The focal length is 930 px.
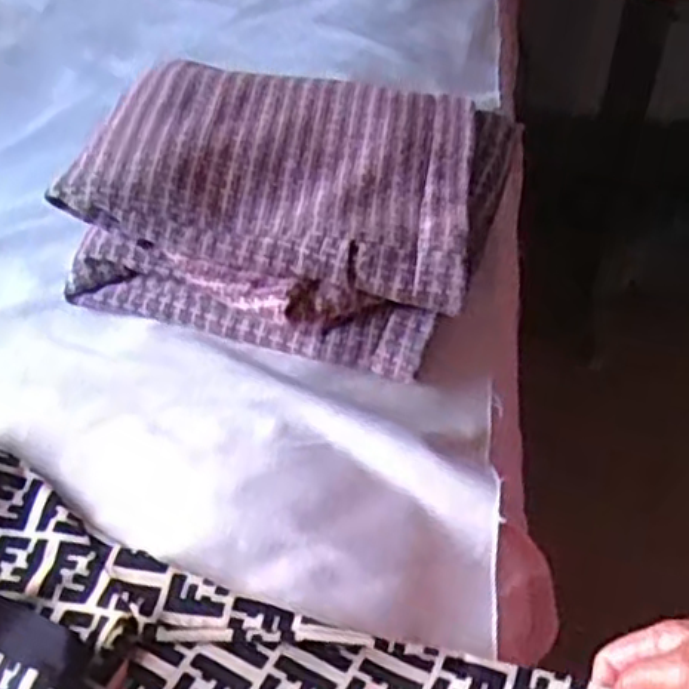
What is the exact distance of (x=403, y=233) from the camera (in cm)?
60.8

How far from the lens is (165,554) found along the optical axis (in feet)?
1.752

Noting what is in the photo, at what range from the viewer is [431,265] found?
59.2cm

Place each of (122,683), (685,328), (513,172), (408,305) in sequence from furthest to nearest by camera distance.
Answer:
(685,328) → (513,172) → (408,305) → (122,683)

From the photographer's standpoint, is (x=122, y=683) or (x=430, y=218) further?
(x=430, y=218)

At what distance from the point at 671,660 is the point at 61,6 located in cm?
84.6

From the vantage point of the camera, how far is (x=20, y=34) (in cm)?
92.7

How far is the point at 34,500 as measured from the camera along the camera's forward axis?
554 mm

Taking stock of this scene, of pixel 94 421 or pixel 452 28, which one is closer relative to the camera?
pixel 94 421

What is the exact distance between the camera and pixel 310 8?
2.975 ft

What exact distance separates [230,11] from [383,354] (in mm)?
485

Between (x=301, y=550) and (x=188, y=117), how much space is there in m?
0.314

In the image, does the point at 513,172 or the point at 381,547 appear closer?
the point at 381,547

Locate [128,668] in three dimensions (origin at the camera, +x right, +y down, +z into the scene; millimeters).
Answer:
(-111, 167, 478)

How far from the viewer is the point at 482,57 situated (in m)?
0.897

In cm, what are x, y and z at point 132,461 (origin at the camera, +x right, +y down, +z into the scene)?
(-13.1, 7.3, 57.3)

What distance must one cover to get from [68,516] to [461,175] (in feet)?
1.159

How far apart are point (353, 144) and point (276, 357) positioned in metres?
0.166

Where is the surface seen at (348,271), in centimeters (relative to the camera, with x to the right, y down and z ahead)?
(0.3, -4.6, 59.0)

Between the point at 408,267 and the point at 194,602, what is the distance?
0.240 m

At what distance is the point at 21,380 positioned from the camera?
0.621 m

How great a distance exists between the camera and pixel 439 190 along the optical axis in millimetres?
650

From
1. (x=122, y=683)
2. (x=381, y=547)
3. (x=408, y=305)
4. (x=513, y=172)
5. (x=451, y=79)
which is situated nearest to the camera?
(x=122, y=683)
